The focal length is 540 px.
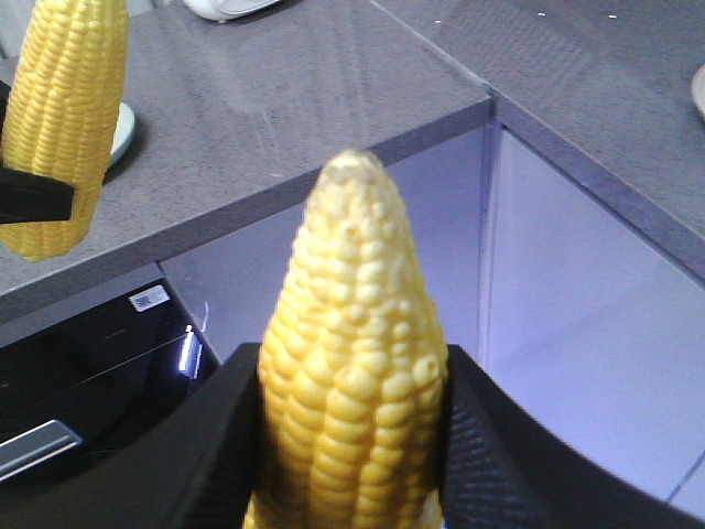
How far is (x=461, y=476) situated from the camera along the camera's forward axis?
0.093 metres

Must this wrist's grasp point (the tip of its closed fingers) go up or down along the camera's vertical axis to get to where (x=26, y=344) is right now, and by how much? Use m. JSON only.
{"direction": "down", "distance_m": 0.066}

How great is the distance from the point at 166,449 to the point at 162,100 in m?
0.781

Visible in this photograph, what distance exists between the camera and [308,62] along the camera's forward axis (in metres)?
0.791

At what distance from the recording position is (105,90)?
0.250 m

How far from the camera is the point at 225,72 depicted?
809 millimetres

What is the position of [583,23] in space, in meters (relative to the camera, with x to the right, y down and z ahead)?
(0.299, -0.289, 0.703)

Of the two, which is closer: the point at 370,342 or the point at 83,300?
the point at 370,342

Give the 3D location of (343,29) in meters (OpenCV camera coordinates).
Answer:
(-0.012, -0.338, 0.842)

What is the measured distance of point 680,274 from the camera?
0.489 metres

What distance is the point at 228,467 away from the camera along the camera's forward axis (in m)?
0.082

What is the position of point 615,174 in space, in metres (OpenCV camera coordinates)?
(0.259, -0.072, 0.534)

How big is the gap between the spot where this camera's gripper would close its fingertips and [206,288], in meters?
0.447

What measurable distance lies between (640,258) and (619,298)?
42 mm

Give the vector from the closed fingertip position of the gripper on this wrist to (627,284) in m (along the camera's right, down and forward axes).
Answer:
(0.255, 0.004, 0.382)

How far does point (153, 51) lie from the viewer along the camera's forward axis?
35.10 inches

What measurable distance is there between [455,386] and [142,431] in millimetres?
453

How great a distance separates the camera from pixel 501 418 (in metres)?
0.086

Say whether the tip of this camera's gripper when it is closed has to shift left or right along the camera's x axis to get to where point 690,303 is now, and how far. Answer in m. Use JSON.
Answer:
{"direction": "right", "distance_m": 0.300}

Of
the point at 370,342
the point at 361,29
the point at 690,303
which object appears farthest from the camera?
the point at 361,29

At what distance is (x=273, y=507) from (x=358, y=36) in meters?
0.806

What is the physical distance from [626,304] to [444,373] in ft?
1.525

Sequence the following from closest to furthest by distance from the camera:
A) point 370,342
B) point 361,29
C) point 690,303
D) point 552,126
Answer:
point 370,342 → point 690,303 → point 552,126 → point 361,29

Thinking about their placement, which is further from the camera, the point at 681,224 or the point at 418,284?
the point at 681,224

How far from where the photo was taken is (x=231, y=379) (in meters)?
0.097

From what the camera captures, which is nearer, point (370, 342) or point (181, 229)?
point (370, 342)

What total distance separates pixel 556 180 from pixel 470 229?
0.339 ft
